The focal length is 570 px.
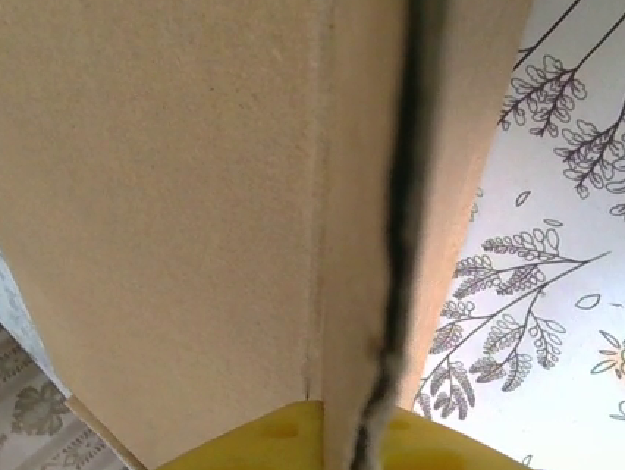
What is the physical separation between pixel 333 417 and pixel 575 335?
0.247ft

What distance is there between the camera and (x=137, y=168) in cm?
11.4

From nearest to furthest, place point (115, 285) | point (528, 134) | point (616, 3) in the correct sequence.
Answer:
point (616, 3)
point (528, 134)
point (115, 285)

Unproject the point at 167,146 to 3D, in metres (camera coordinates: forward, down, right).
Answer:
(0.102, -0.016, -0.026)

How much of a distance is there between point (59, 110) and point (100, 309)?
0.075 m

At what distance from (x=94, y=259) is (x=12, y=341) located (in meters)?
0.665

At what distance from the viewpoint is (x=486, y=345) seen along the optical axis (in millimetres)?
153

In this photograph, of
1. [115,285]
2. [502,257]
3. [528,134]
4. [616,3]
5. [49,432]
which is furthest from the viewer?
[49,432]

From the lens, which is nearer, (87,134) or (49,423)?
(87,134)

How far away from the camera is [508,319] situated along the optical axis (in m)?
0.143

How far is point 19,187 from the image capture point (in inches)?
6.55

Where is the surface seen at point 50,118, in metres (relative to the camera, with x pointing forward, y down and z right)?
(0.127, -0.026, -0.058)

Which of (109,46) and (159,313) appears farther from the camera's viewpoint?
(159,313)

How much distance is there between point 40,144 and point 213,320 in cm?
6.1

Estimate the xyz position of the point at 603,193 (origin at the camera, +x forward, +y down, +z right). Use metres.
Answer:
(0.108, -0.008, 0.056)

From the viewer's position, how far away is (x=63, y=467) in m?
0.664

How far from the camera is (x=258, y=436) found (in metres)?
0.078

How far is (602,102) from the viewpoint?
0.099 metres

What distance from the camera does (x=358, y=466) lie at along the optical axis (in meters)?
0.070

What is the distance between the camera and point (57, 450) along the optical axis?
673mm

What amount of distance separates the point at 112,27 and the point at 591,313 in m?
0.112
